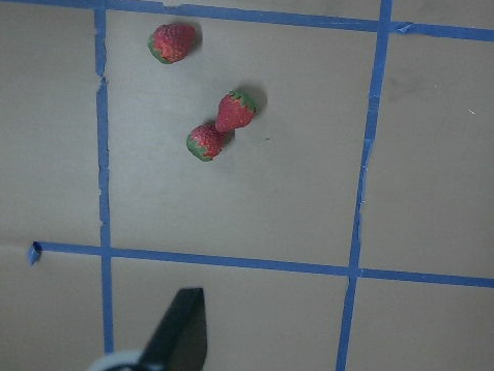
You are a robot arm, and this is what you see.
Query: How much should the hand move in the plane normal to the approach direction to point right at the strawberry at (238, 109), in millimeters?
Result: left by 76 mm, up by 45 mm
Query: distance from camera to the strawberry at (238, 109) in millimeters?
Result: 403 mm
